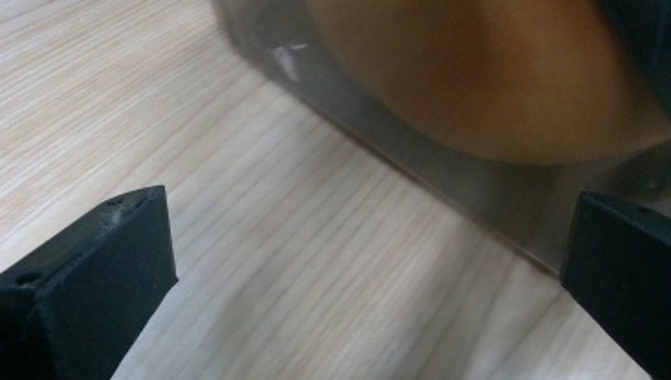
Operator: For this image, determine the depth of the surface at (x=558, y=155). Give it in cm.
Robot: Approximately 8.9 centimetres.
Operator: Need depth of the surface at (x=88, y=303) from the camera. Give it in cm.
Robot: Close to 6.2 centimetres.
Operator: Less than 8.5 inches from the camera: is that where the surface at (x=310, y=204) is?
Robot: Yes
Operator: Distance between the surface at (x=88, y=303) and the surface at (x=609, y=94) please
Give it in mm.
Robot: Approximately 110 millimetres.
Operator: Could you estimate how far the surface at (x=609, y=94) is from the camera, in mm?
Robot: Roughly 88 millimetres from the viewpoint.
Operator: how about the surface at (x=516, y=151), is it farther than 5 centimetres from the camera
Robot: Yes
